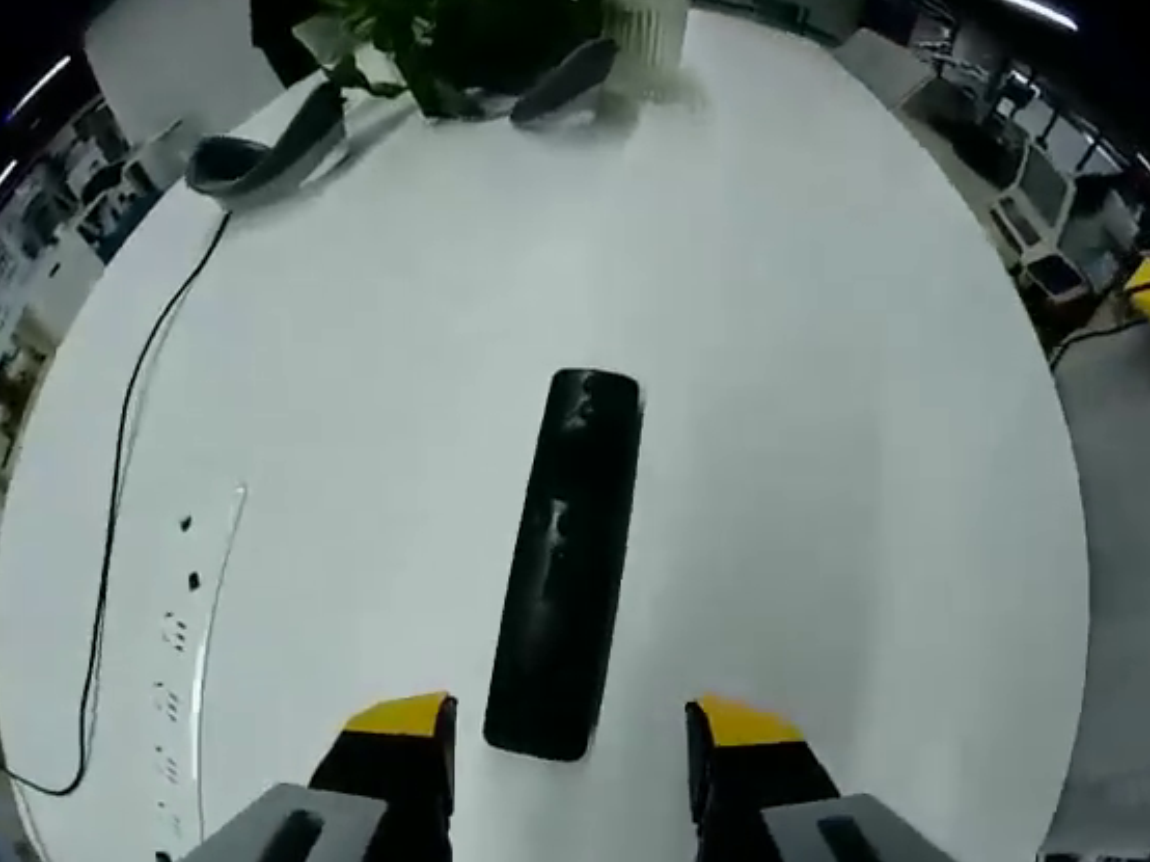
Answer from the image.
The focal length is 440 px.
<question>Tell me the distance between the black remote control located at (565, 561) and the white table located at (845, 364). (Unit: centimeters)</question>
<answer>They're about 18.1 centimeters apart.</answer>
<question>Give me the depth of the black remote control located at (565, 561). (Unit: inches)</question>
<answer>Looks like 6.1 inches.</answer>
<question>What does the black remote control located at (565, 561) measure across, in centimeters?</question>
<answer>That'd be about 4.0 centimeters.</answer>
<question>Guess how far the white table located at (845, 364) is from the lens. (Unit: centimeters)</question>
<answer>It's roughly 19.9 centimeters from the lens.</answer>
